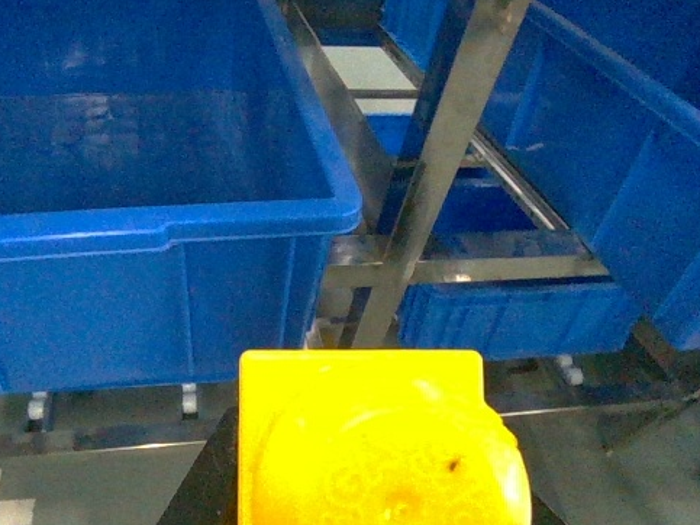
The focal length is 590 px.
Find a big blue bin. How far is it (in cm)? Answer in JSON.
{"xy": [97, 229], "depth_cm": 31.2}
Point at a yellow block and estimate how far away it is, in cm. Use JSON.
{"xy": [378, 496], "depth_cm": 6.2}
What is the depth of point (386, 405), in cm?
6.6
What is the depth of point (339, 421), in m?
0.07
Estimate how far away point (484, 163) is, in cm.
78.5
